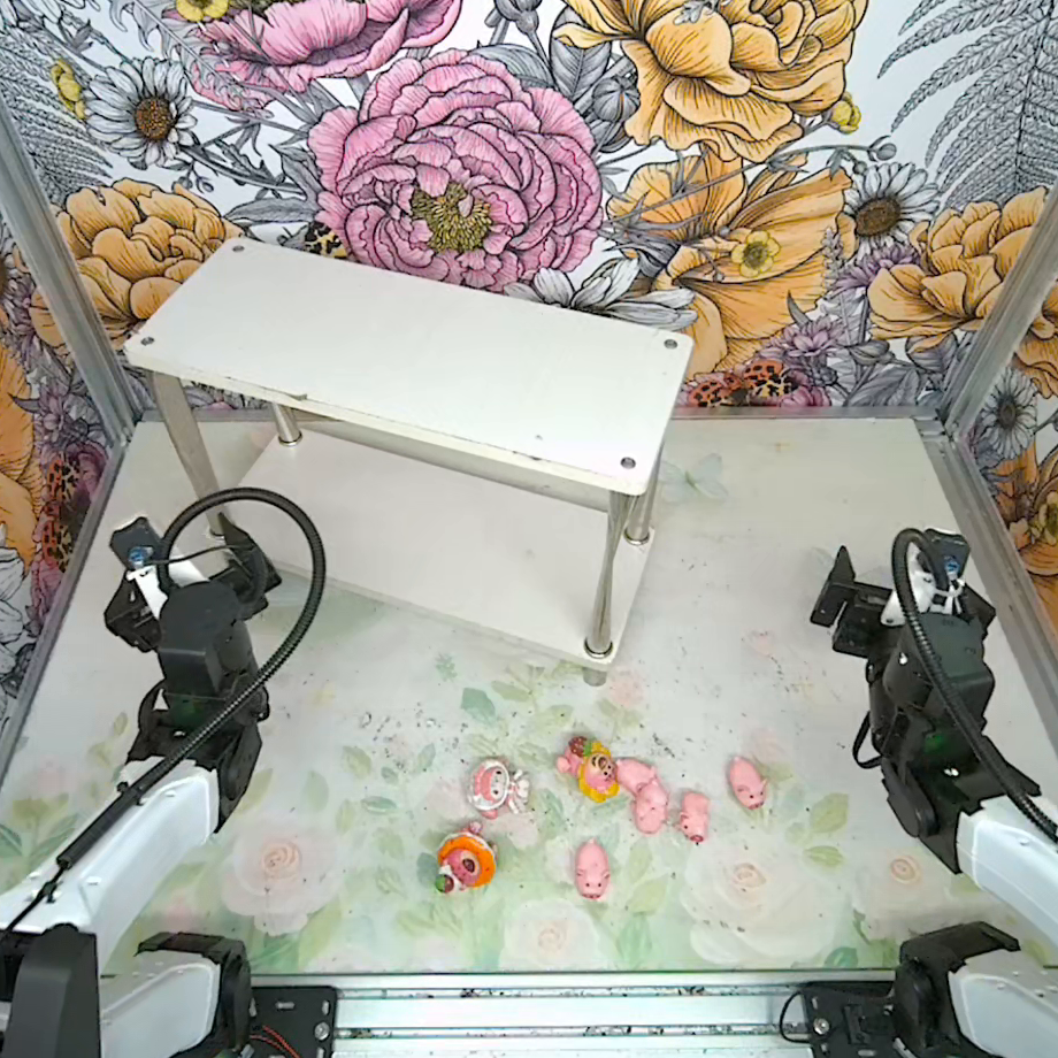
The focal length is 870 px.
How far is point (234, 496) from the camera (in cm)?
67.2
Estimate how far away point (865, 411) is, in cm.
128.5
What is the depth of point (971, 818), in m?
0.593
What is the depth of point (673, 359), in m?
0.804
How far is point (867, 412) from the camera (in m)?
1.283
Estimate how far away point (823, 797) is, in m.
0.893
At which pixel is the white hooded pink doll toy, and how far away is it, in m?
(493, 788), 0.855 m
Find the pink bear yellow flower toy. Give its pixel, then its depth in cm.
(595, 764), 87.6 cm
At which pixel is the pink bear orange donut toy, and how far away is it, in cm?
(466, 859), 80.8 cm
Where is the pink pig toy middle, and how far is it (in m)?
(696, 809), 0.863 m
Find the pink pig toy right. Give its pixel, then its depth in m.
(745, 776), 0.885 m
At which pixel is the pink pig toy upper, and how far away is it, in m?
(642, 776), 0.884 m
